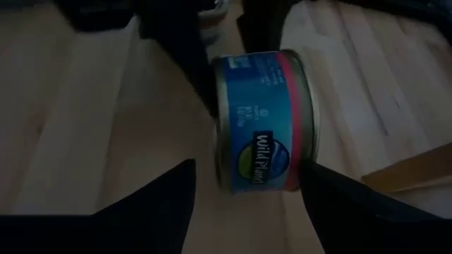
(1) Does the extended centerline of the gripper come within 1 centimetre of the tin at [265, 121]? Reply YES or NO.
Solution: NO
